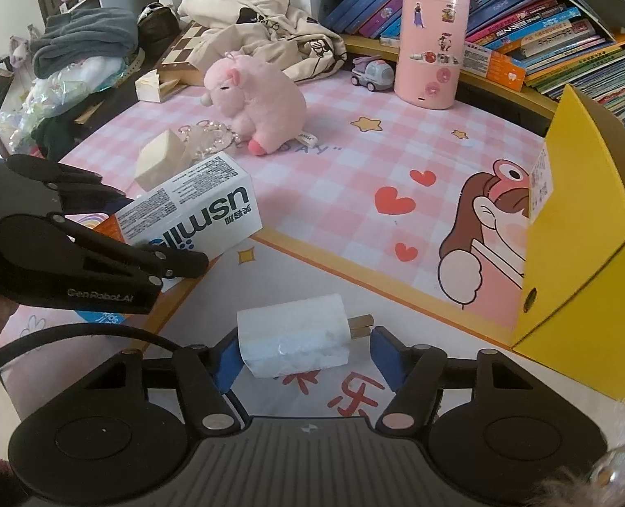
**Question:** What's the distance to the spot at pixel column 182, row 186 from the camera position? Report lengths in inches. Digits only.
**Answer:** 7.3

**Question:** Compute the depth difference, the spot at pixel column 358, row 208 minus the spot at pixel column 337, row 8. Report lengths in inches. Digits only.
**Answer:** -7.3

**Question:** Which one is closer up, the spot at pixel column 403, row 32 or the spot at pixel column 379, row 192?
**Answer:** spot at pixel column 379, row 192

